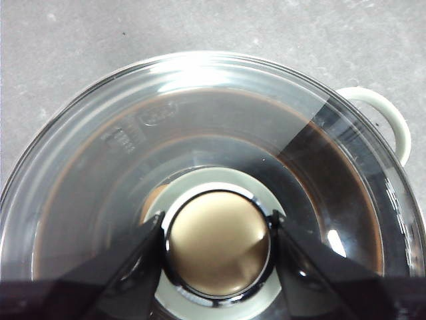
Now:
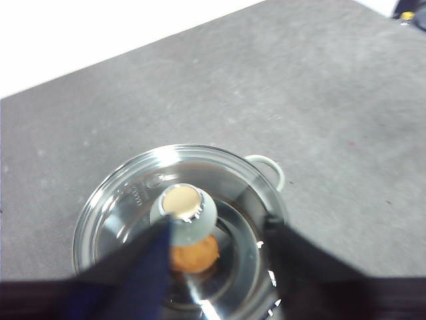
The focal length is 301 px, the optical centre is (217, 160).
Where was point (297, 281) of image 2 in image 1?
on the gripper
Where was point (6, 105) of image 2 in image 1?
out of view
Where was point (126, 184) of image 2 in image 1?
[99, 122]
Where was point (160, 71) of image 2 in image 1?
out of view
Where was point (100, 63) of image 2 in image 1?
out of view
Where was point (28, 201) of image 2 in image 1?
out of view
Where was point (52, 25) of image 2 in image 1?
out of view
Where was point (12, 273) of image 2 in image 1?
out of view
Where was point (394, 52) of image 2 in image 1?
out of view
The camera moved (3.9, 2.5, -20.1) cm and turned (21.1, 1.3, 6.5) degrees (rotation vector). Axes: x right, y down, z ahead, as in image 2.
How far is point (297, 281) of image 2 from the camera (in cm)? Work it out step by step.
Same point in image 1: it moves with the camera, so can't triangulate
Depth by eye ≈ 9.0 cm
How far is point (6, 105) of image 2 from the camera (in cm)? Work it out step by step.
Same point in image 1: out of view, so can't triangulate
Depth by eye ≈ 65.5 cm
